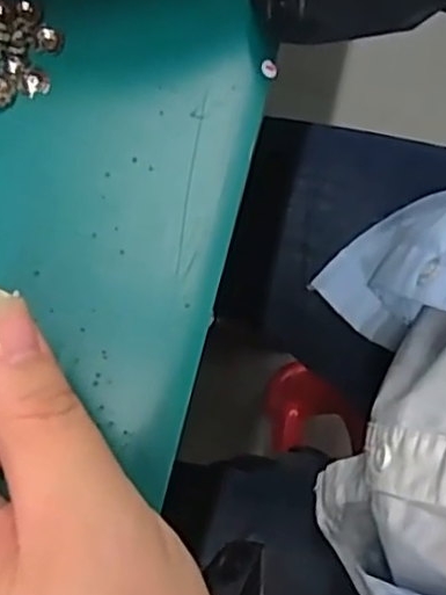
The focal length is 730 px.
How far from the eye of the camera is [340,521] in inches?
14.98

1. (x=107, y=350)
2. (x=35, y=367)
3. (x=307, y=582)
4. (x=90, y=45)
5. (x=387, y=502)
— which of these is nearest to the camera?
(x=35, y=367)

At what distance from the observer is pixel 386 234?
45.7 cm

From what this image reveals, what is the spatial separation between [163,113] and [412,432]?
0.15m

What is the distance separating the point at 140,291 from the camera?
23.0 centimetres

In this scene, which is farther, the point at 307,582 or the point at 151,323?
the point at 307,582

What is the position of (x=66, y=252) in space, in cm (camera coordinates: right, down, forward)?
(-5.0, -1.4, 23.2)

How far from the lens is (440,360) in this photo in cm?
27.4

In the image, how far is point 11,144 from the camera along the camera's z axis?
0.24 meters

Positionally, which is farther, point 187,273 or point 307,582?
point 307,582

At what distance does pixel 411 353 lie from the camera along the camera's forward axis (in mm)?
313

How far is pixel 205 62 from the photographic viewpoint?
249mm

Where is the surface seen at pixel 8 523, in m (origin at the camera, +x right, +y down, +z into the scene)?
(-0.046, 0.048, 0.153)

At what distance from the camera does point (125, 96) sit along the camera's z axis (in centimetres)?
24.6

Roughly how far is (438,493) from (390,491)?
2.5cm

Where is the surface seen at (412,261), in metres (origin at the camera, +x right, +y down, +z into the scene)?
(0.076, -0.014, 0.296)

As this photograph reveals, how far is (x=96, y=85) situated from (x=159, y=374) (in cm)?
10.0

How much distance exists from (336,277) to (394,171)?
0.08m

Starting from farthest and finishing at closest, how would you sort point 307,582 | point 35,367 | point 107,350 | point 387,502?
point 307,582 > point 387,502 > point 107,350 > point 35,367

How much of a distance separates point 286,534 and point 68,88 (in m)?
0.30

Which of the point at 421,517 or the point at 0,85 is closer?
the point at 0,85

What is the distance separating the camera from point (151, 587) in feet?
0.50
